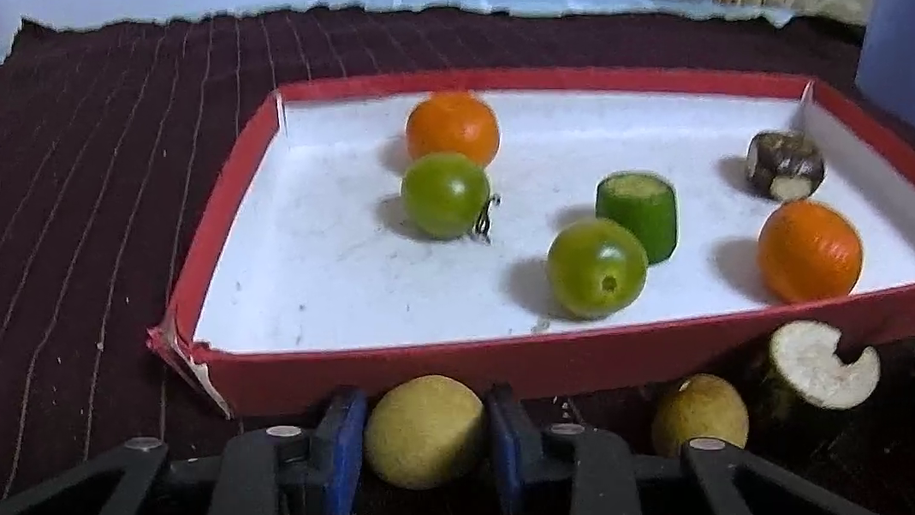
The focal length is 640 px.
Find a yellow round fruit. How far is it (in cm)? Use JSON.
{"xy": [424, 441], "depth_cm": 13.2}
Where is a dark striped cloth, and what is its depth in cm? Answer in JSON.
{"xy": [2, 235], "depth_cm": 26.8}
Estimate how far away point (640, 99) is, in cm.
32.8
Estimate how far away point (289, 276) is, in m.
0.238
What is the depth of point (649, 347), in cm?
16.9
